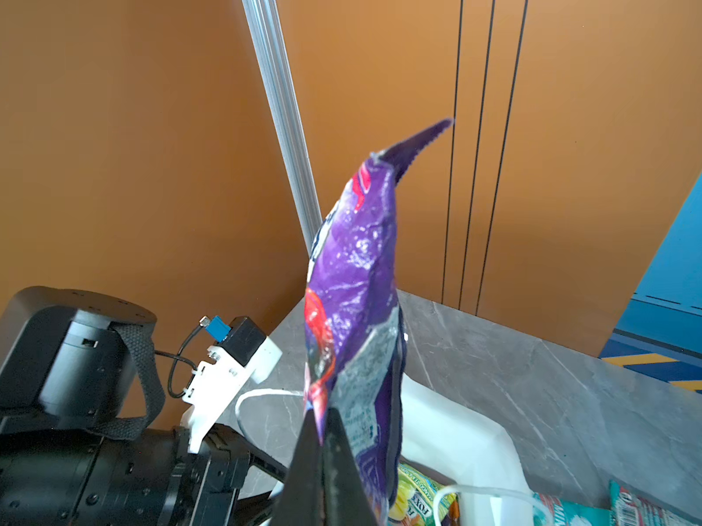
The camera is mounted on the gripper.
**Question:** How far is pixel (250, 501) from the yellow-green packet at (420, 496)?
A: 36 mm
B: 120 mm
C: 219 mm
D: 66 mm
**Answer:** C

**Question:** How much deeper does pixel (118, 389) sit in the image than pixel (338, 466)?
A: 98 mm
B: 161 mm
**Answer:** A

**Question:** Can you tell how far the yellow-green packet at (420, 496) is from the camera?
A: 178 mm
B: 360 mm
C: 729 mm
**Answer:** B

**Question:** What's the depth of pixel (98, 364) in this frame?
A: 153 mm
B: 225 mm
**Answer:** A

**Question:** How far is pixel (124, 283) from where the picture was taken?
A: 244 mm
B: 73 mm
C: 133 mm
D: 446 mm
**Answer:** D

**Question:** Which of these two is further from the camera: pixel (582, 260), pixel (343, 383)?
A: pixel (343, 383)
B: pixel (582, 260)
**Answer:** B

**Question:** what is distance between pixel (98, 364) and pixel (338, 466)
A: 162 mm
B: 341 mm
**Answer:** A

